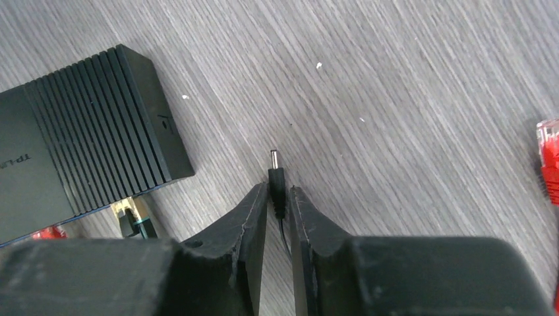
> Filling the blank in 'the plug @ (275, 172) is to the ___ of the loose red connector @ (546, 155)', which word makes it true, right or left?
left
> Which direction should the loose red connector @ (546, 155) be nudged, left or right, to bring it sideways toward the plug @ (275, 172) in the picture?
left
